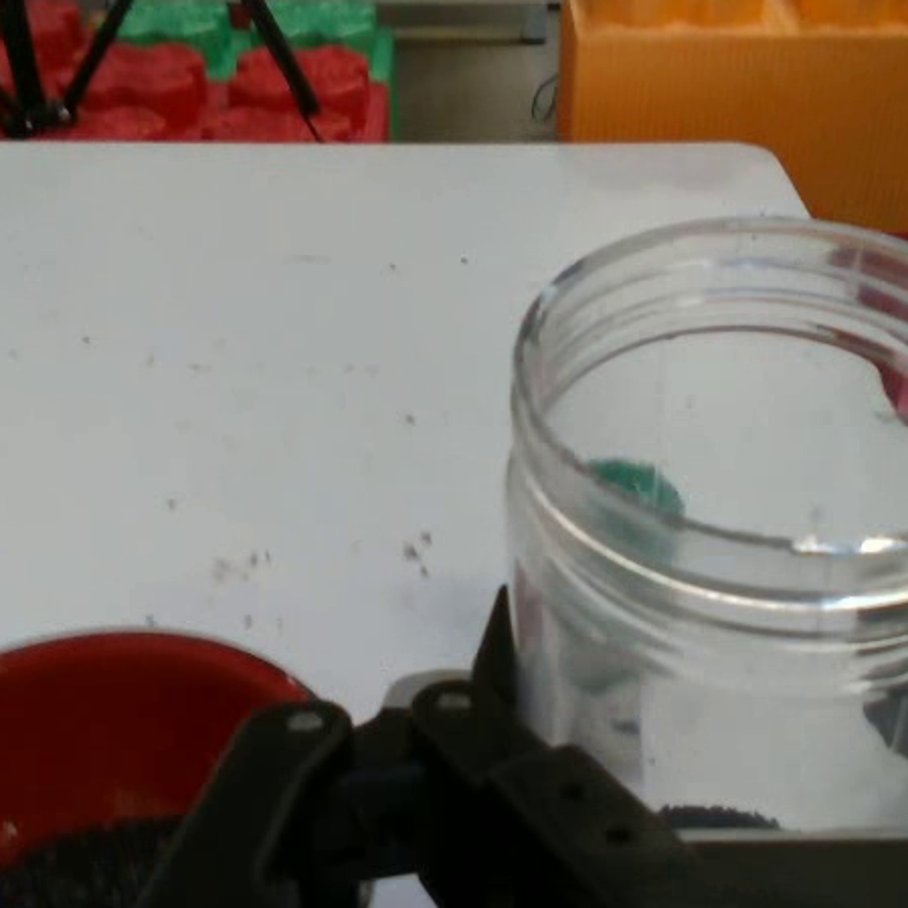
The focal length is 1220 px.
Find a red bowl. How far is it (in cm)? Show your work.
Position in the image: (43, 741)
Endpoints: (6, 653), (81, 828)
Size in the image = √((81 - 6)² + (828 - 653)²) = 190 px
Real size ≈ 6.0 cm
Distance from the camera = focal length · real size / size in the image = 1220 · 6.0 / 190 = 38.5 cm
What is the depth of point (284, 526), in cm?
49.9
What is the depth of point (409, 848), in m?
0.139
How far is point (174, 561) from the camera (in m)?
0.482
